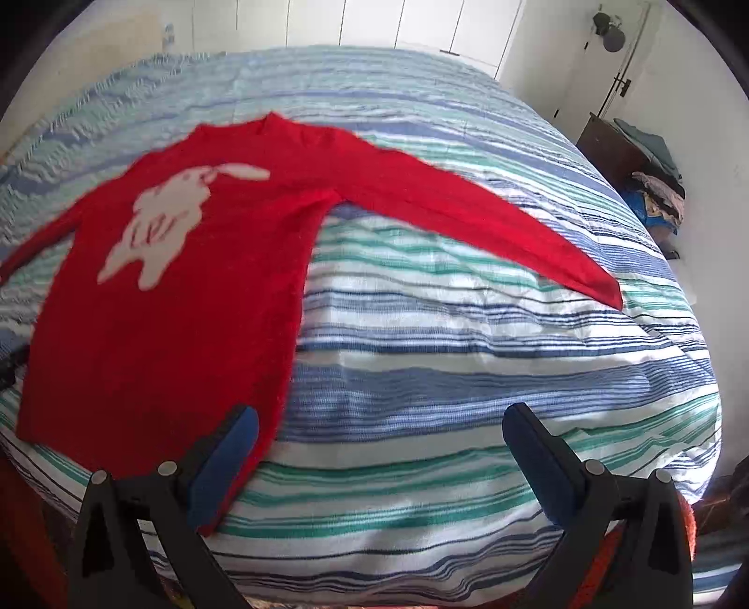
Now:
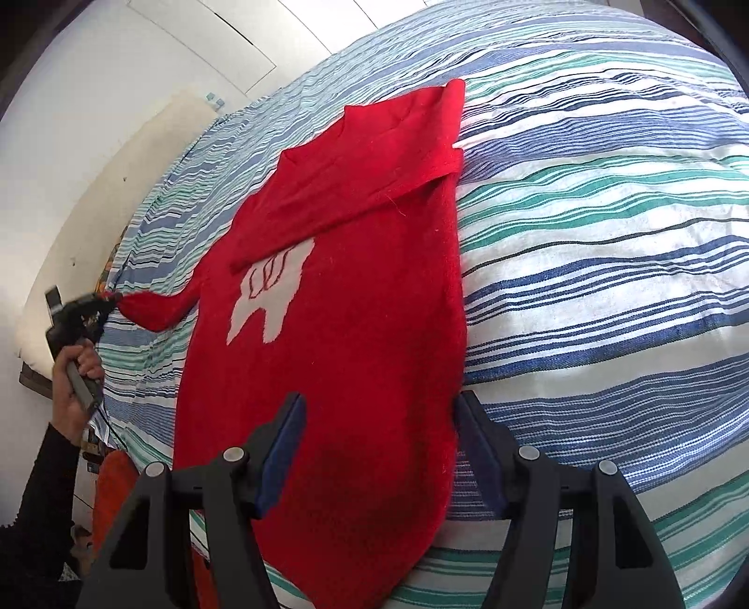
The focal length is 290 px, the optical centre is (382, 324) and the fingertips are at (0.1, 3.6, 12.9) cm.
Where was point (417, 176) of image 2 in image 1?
[300, 198]
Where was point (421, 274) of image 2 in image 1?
[278, 269]
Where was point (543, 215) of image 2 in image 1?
[375, 255]
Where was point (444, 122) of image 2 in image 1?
[339, 164]
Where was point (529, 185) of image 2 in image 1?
[374, 233]
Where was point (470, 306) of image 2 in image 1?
[306, 299]
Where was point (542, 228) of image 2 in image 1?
[370, 262]
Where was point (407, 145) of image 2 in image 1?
[303, 169]
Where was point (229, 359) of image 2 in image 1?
[97, 296]
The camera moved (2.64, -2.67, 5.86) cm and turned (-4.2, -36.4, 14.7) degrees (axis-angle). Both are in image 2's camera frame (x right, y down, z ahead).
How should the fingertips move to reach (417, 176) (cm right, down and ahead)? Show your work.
Match in image 1: (300, 198)
Lens distortion: too large to triangulate
Estimated depth ≈ 20.9 cm
Right of the camera ≈ 2.8 cm
Down from the camera ≈ -11.8 cm
Offset = (right, down, depth) − fingertips = (2.8, -11.8, 20.9) − (0.1, 3.6, 12.9) = (2.7, -15.4, 8.0) cm
Would closing now pinch that exact spot? no
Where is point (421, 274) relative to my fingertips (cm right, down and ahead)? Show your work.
Match in image 1: (278, 269)
Lens distortion: too large to triangulate
Estimated depth ≈ 16.3 cm
Right of the camera = (x − centre x) × depth ÷ focal length = (421 − 382) × 16.3 ÷ 290 = 2.2 cm
Down from the camera = (y − centre y) × depth ÷ focal length = (274 − 324) × 16.3 ÷ 290 = -2.8 cm
Offset = (right, down, depth) − fingertips = (2.2, -2.8, 16.3) − (0.1, 3.6, 12.9) = (2.1, -6.4, 3.4) cm
Would closing now pinch that exact spot? no
